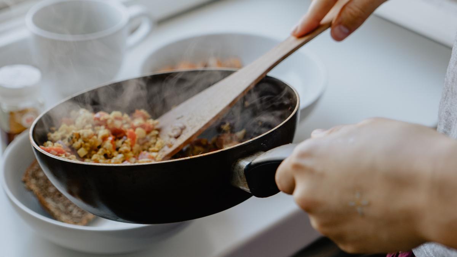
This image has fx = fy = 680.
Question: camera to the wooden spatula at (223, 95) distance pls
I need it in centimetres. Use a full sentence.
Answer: The range from the camera to the wooden spatula at (223, 95) is 62 centimetres.

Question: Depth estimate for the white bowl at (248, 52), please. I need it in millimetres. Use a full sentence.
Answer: The distance between the lens and the white bowl at (248, 52) is 841 millimetres.

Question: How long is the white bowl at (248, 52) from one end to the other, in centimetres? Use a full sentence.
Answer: End to end, the white bowl at (248, 52) spans about 21 centimetres.

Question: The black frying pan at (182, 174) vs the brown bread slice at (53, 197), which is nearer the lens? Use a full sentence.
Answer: Of the black frying pan at (182, 174) and the brown bread slice at (53, 197), the shallower in depth is the black frying pan.

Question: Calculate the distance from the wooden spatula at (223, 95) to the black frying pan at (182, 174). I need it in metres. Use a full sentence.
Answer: Measured point to point, the wooden spatula at (223, 95) and the black frying pan at (182, 174) are 0.13 metres apart.

